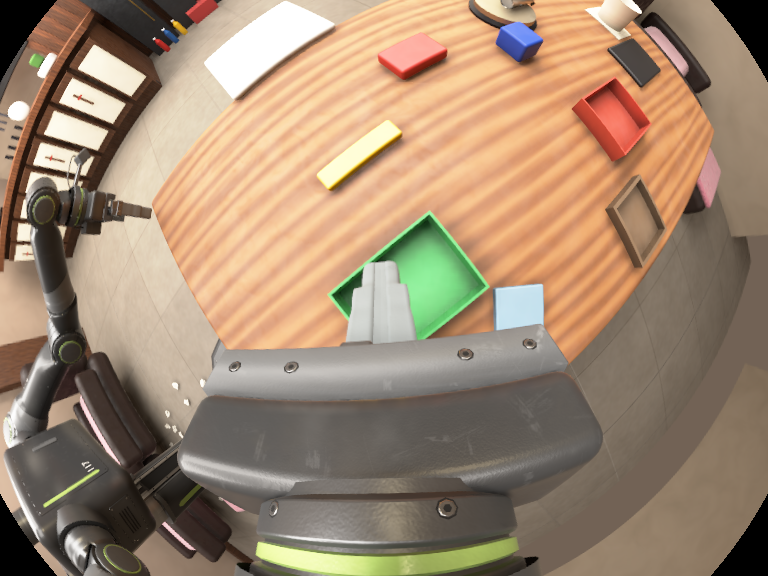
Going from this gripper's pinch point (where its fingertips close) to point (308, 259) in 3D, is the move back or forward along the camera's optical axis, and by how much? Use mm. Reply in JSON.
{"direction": "forward", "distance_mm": 161}

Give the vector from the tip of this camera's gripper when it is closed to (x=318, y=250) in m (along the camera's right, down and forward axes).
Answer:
(-0.081, -0.040, 0.159)

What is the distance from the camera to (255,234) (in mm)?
330

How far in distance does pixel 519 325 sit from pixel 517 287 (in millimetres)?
47

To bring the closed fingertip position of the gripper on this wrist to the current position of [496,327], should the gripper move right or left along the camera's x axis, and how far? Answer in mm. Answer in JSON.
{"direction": "right", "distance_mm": 138}

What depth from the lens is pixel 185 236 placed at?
343 mm

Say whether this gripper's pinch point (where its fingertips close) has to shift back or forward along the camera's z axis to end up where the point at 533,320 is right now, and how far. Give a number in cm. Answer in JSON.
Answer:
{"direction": "forward", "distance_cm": 12.6}

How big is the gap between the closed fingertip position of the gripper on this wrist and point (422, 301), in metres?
0.158

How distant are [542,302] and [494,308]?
0.065m

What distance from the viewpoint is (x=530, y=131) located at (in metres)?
0.283

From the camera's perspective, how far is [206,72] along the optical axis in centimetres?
115.1

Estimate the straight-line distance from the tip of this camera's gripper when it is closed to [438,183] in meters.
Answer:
0.197

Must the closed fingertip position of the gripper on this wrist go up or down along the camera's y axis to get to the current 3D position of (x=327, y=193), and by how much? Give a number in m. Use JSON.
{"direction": "up", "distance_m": 0.114}

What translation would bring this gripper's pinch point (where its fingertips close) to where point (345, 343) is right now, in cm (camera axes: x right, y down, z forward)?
(-1.3, 2.8, -7.1)

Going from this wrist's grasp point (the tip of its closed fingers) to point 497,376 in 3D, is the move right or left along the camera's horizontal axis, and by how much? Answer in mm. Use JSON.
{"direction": "right", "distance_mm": 31}

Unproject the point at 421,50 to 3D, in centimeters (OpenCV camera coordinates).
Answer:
(5.4, -34.2, 26.6)

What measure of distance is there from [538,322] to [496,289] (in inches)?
2.90

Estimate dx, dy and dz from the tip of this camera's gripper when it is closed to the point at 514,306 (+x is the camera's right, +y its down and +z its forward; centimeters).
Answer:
(15.9, 3.0, 12.7)

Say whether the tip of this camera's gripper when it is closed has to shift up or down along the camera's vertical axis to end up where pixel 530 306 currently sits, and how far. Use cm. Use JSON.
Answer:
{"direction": "down", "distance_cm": 3.0}

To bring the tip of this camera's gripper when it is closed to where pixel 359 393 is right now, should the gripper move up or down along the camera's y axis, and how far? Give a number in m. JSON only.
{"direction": "down", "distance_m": 0.034}
